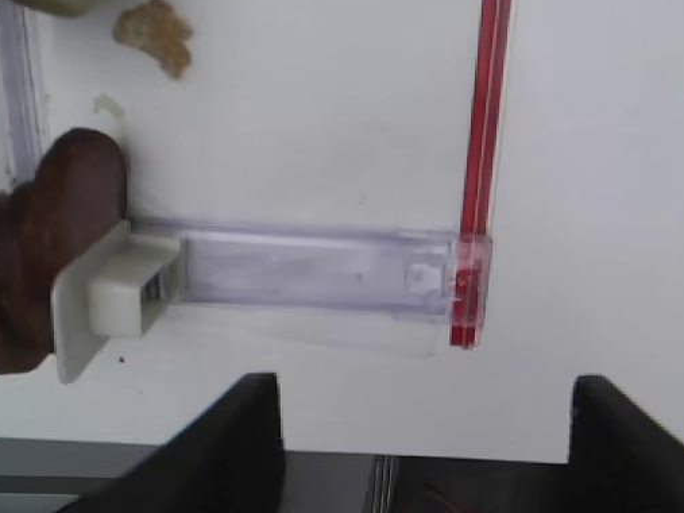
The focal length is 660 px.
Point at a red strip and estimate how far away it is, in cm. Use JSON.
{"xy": [485, 143], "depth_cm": 24.2}
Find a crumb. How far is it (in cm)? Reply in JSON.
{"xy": [155, 35], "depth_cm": 22.4}
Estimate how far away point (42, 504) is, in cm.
48.4
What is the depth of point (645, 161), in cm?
24.7
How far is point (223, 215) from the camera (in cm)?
24.9
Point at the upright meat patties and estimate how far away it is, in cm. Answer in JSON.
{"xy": [39, 258], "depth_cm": 19.4}
